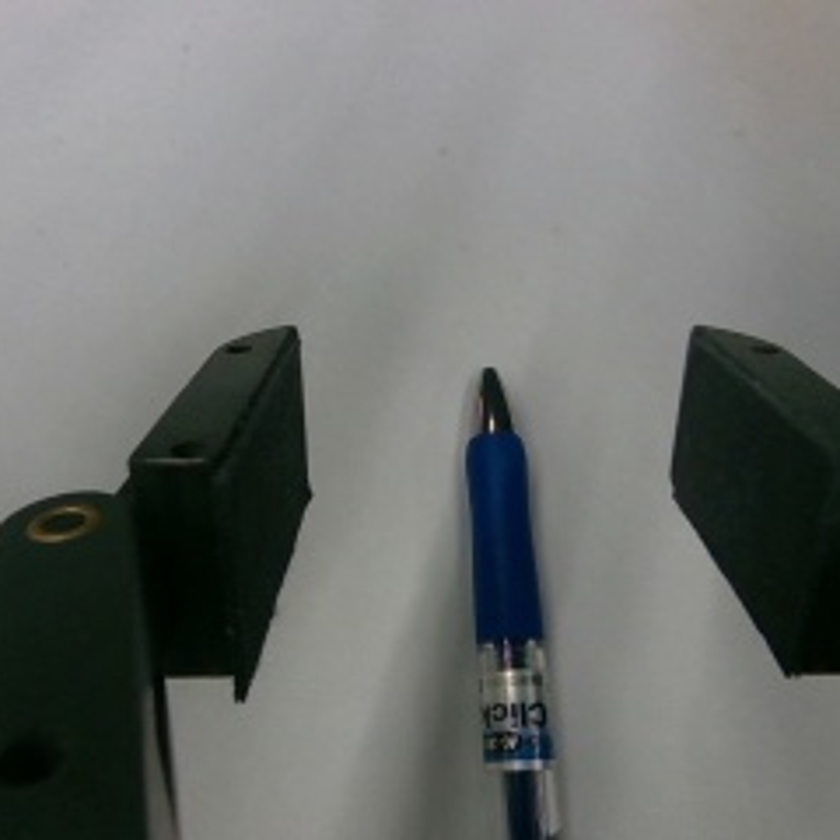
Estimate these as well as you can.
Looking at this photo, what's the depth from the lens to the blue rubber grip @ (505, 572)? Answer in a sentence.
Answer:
Seen from the camera, the blue rubber grip @ (505, 572) lies at a depth of 13.3 cm.
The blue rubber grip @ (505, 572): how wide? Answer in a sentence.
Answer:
To fit around the blue rubber grip @ (505, 572), the fingers should spread 1.0 cm.
